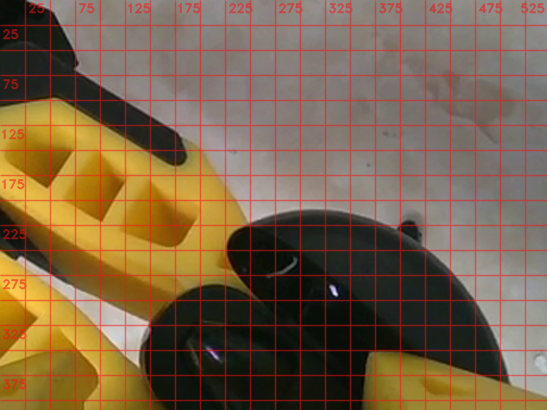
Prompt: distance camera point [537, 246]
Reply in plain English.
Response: Close to 33.1cm.

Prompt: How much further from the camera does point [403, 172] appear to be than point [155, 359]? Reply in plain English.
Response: It's 24.9cm deeper.

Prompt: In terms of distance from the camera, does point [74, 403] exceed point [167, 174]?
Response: no

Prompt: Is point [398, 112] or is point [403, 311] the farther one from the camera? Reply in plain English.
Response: Point [398, 112] is the farther one.

